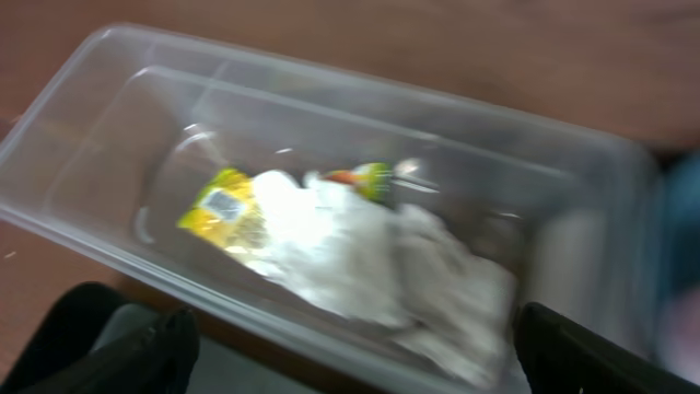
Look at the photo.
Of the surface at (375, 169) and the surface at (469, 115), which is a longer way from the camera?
The surface at (375, 169).
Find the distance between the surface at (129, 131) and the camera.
257 mm.
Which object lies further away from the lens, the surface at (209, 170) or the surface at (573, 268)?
The surface at (209, 170).
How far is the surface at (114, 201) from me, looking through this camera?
282 mm.
